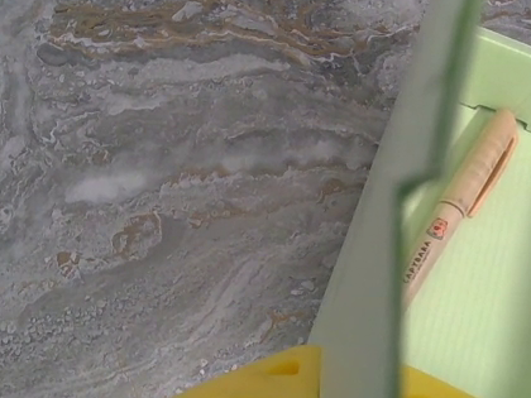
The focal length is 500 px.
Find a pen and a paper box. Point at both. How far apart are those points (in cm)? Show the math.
Pen: at (460, 199), depth ≈ 20.9 cm
Paper box: at (524, 300), depth ≈ 20.8 cm
Offset in the image plane ≈ 5.0 cm
Depth offset = 20.9 - 20.8 = 0.1 cm
Distance = √(offset in the image plane² + depth offset²) = √(5.0² + 0.1²) = 5.0 cm
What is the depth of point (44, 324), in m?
0.193
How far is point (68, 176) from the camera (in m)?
0.213
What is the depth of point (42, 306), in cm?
19.5
